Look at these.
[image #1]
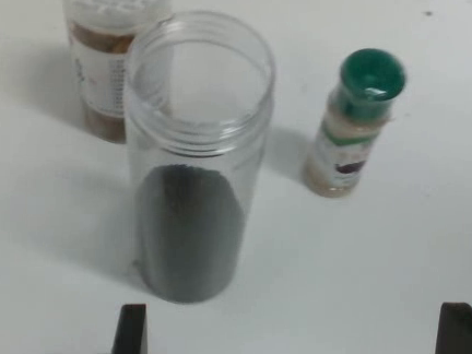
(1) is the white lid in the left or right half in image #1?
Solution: Left.
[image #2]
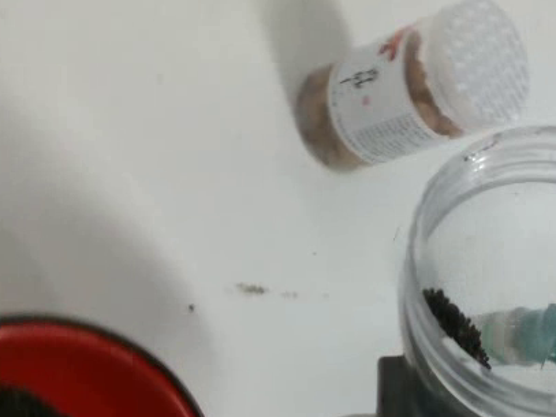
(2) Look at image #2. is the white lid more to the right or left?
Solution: Right.
